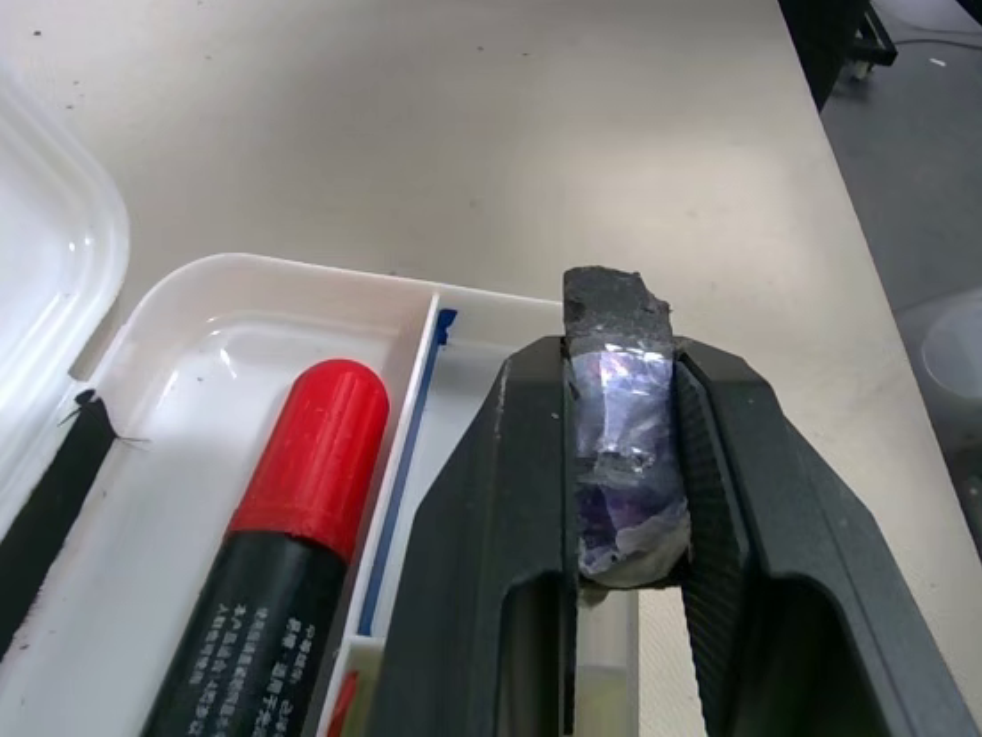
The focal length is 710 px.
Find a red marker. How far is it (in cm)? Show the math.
Position in the image: (251, 648)
Edge pixels: (225, 538), (340, 587)
Size in the image = √((340 - 225)² + (587 - 538)²) = 125 px
Actual size ≈ 1.9 cm
Distance = focal length × actual size / size in the image = 710 × 1.9 / 125 = 10.8 cm
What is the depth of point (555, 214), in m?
0.178
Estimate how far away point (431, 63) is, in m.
0.210
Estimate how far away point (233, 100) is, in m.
0.194
